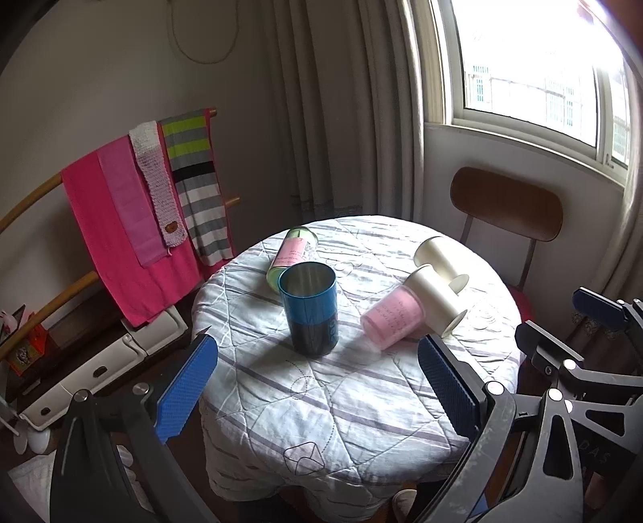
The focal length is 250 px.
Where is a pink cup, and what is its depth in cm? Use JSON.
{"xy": [398, 313], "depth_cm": 28.4}
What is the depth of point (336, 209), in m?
1.294
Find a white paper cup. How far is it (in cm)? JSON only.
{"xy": [434, 251], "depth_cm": 36.3}
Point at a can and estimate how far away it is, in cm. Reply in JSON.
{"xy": [297, 248], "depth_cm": 41.6}
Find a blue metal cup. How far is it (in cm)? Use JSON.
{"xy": [306, 285], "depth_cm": 30.5}
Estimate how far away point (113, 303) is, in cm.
83.4
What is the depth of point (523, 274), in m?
0.680
